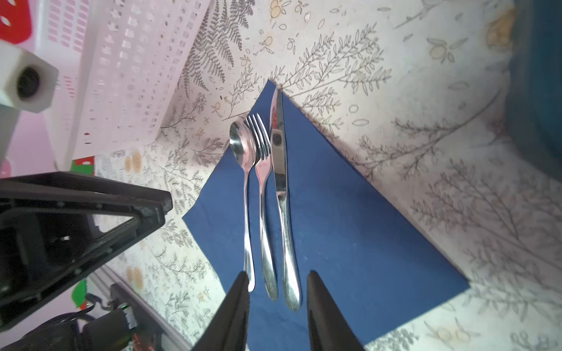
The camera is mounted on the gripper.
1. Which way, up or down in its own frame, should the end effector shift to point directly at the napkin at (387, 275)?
down
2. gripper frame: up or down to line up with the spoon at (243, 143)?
up
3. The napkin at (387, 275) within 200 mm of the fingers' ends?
yes
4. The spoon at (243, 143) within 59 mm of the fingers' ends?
no
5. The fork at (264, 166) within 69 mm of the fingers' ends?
no
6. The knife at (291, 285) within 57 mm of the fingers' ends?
no
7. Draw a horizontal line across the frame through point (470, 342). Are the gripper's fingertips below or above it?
above
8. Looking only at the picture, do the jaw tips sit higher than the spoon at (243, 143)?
no
